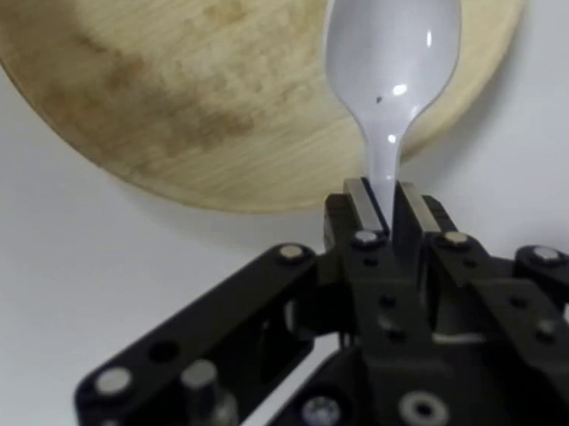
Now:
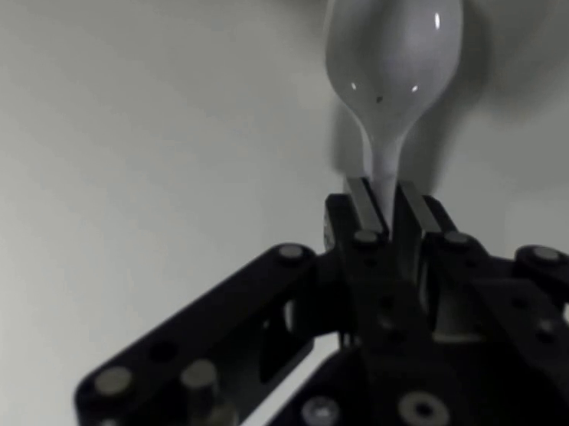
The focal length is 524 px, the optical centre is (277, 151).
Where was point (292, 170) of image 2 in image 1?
hidden
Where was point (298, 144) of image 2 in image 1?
hidden
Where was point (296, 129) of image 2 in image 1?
hidden
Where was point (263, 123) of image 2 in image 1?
hidden
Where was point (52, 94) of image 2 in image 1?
[117, 280]
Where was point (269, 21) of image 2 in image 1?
hidden
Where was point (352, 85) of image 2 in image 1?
moved
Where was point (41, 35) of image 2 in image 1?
[120, 247]
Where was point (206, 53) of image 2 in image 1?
[222, 273]
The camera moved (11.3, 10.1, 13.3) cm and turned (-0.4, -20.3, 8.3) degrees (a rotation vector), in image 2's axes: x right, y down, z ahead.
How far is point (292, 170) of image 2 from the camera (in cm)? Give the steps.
Match in image 1: hidden, so can't triangulate
Depth ≈ 17.8 cm
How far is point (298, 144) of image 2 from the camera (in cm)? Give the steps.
Match in image 1: hidden, so can't triangulate
Depth ≈ 17.6 cm
